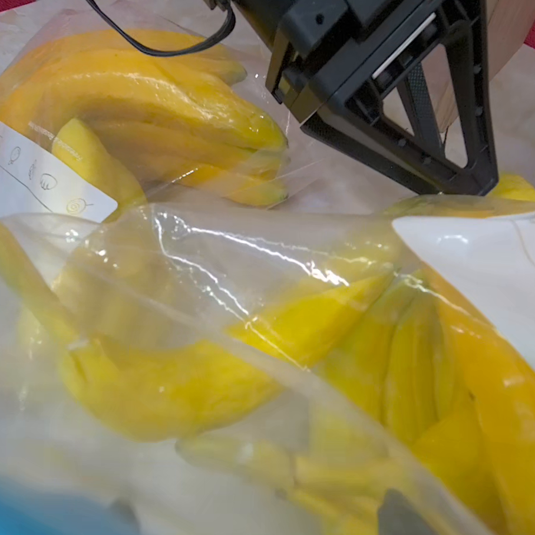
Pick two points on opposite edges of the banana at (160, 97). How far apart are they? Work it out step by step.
True span ≈ 14.6 cm
Edge pixels: (12, 91), (248, 102)
Span in pixels = √((248 - 12)² + (102 - 91)²) = 236 px
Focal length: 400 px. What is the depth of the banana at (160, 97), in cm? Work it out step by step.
Distance from the camera = focal length × true span / span in pixels = 400 × 14.6 / 236 = 24.7 cm
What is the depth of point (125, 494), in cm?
18.9
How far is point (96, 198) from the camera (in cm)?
19.8
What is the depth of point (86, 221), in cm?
19.8
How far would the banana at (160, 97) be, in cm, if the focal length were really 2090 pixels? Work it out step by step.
Distance from the camera = focal length × true span / span in pixels = 2090 × 14.6 / 236 = 129.3 cm
